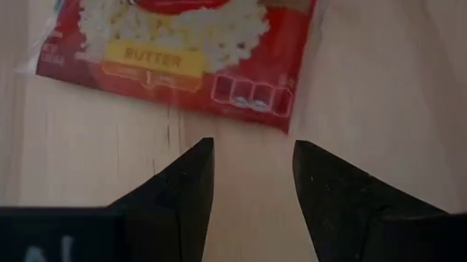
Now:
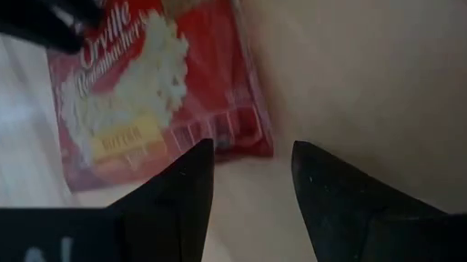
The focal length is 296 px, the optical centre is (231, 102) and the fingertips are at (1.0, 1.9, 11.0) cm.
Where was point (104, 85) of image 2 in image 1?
[158, 8]
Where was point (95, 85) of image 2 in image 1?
[146, 1]
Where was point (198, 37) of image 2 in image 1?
[277, 29]
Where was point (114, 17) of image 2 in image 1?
out of view
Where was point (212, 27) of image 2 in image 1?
[291, 30]
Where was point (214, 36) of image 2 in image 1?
[288, 36]
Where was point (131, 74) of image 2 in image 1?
[199, 17]
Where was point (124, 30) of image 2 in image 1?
out of view
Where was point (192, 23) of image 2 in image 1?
[278, 17]
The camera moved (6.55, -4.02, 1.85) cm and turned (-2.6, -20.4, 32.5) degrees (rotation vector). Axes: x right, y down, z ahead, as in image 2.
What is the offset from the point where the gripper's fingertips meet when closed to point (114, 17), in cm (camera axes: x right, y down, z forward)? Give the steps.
Match in image 1: out of view, so can't triangulate
Depth by eye ≈ 14.9 cm
Right of the camera = (x − centre x) × depth / focal length = (114 − 231) × 14.9 / 296 = -5.9 cm
Down from the camera = (y − centre y) × depth / focal length = (17 − 102) × 14.9 / 296 = -4.3 cm
From the fingertips = (right, down, depth) − fingertips = (-5.9, -4.3, 14.9) − (1.0, 1.9, 11.0) = (-6.9, -6.2, 3.9) cm
Between the fingers? no
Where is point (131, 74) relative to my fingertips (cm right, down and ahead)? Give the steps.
Match in image 1: (199, 17)
Lens distortion: small
With the camera's turn undone = (199, 17) rotated by (2.6, 20.4, -32.5) degrees = (255, 5)
Shift in x = 255 − 131 = 124 px
Pixels from centre = 255 − 231 = 24 px
Depth = (focal length × move right − pixels from centre × move ahead) / shift = (296 × 6.55 − 24 × 1.85) / 124 = (1938.8 − 44.4) / 124 = 1894.4 / 124 = 15.3 cm
Right of the camera = (x − centre x) × depth / focal length = (131 − 231) × 15.3 / 296 = -5.2 cm
Down from the camera = (y − centre y) × depth / focal length = (74 − 102) × 15.3 / 296 = -1.4 cm
From the fingertips = (right, down, depth) − fingertips = (-5.2, -1.4, 15.3) − (1.0, 1.9, 11.0) = (-6.2, -3.3, 4.3) cm
Between the fingers? no
